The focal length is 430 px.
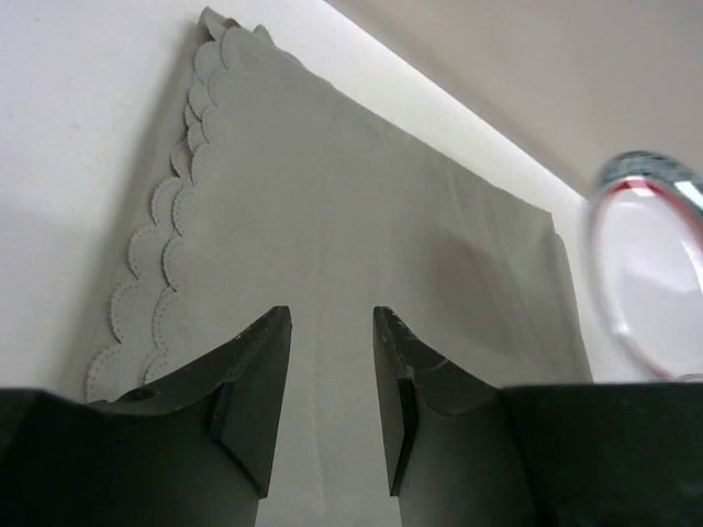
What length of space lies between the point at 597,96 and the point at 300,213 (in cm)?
47.7

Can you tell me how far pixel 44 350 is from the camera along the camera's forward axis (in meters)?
0.198

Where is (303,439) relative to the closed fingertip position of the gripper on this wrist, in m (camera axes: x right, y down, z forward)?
(-0.024, 0.083, 0.102)

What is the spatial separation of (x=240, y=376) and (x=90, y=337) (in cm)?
16.6

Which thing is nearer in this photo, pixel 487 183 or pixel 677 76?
pixel 487 183

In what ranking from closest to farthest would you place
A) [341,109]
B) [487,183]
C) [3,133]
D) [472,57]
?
[3,133]
[341,109]
[487,183]
[472,57]

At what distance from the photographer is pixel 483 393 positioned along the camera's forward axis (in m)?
0.073

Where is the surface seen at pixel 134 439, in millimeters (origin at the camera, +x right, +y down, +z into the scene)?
(-24, 18, 46)

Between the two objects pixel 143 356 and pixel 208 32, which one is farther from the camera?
pixel 208 32

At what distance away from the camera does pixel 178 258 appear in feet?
0.778

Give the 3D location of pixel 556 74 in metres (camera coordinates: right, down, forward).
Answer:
(0.255, -0.248, 0.538)

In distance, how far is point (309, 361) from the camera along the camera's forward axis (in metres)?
0.273

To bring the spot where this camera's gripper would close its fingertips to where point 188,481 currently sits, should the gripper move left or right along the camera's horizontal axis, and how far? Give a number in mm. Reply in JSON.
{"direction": "left", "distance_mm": 17}

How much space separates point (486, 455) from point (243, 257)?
242 mm

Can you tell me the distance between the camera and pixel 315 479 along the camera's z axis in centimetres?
24.7

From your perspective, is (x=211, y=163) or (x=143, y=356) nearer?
(x=143, y=356)

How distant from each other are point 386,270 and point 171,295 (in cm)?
16.9

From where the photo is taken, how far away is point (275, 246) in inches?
11.37

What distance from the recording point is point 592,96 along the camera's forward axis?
562mm

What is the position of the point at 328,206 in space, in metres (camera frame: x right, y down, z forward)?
(-0.020, -0.048, 0.331)

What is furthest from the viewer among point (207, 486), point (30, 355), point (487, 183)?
point (487, 183)

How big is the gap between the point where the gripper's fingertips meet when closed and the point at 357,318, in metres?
0.163

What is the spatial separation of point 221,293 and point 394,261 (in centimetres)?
15.2

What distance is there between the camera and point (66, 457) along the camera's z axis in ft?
0.121

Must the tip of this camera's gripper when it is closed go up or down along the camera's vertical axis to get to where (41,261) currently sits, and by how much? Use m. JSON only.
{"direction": "up", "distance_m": 0.020}

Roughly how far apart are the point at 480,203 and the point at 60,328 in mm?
388

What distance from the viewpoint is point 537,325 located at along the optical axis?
450 mm
